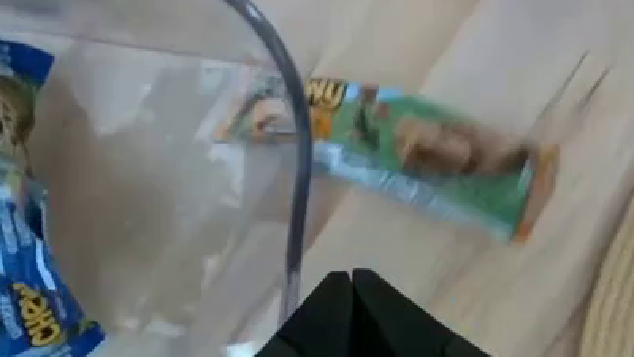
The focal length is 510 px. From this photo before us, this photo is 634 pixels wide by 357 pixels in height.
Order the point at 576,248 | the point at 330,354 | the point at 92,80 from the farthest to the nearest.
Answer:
the point at 92,80 > the point at 576,248 > the point at 330,354

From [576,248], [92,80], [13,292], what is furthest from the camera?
[92,80]

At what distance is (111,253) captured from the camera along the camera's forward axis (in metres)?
0.216

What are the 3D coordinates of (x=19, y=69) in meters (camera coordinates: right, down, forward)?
(-0.106, -0.039, 0.181)

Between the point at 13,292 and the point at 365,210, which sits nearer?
the point at 13,292

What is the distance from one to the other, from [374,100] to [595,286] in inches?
4.33

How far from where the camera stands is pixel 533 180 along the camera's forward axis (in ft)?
0.610

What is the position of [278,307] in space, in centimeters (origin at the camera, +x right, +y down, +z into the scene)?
(-1.6, 5.3, 20.9)

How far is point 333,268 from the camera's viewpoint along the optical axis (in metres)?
0.207

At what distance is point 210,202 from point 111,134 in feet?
0.170

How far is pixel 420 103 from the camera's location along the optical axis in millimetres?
188

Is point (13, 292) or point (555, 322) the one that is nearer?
point (13, 292)

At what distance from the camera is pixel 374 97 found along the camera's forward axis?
187 mm

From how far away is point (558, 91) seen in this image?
0.200 meters

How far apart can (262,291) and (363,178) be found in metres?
0.062

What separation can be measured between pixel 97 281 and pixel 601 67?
0.221m

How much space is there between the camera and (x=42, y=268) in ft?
0.529

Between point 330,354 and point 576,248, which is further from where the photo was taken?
point 576,248

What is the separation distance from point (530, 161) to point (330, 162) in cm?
7.4

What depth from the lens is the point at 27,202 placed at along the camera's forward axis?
0.526ft

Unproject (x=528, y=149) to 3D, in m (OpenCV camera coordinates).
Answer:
(0.077, -0.010, 0.188)

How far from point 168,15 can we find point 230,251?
4.00 inches

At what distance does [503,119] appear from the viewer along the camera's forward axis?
0.660 feet
